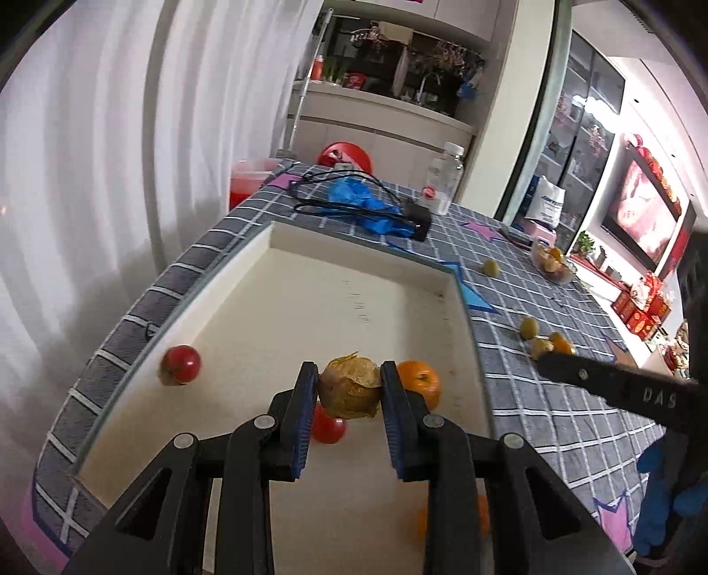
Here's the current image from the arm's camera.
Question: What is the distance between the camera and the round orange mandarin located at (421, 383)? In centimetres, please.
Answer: 15 centimetres

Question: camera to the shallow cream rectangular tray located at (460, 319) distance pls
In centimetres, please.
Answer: 23 centimetres

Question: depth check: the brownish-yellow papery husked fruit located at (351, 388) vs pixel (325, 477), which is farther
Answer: Pixel (325, 477)

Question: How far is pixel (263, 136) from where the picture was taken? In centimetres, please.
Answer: 124 centimetres

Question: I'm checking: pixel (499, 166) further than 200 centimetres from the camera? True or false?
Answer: False

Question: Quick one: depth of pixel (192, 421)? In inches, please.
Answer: 5 inches

